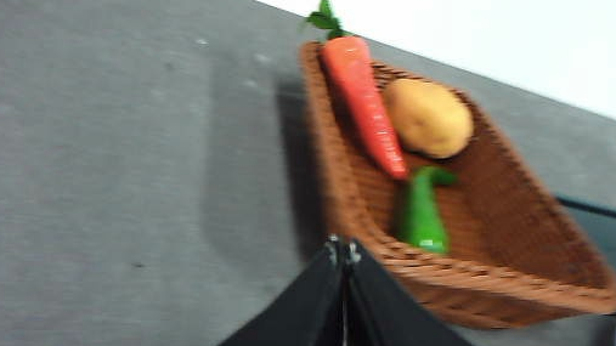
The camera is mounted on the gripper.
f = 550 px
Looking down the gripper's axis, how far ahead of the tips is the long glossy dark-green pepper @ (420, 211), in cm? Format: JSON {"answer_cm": 21.7}
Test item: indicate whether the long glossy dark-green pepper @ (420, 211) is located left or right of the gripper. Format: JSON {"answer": "right"}
